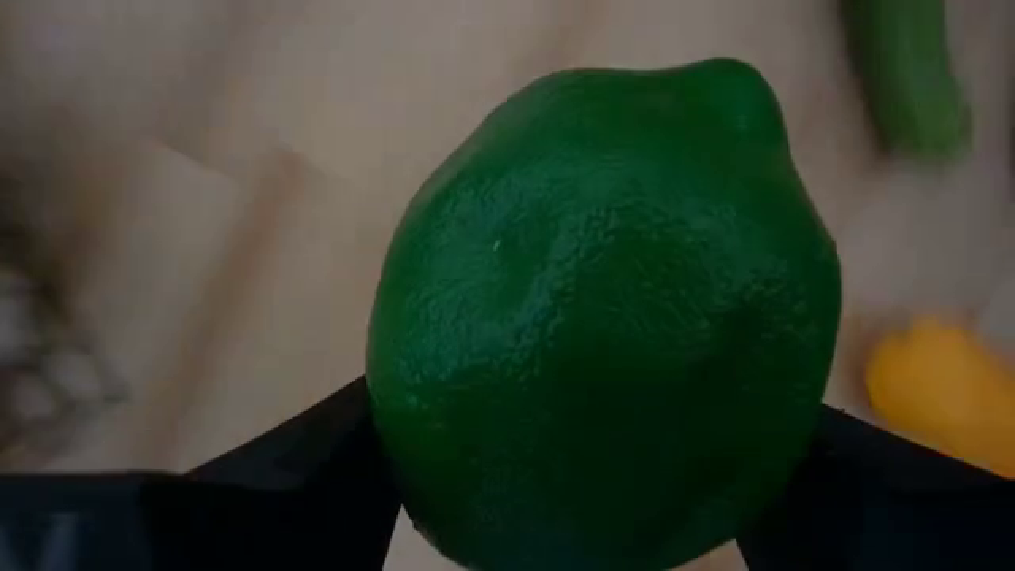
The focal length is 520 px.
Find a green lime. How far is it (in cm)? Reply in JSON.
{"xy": [603, 318], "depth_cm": 6.1}
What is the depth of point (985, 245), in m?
0.281
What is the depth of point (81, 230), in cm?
23.5
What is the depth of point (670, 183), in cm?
6.1
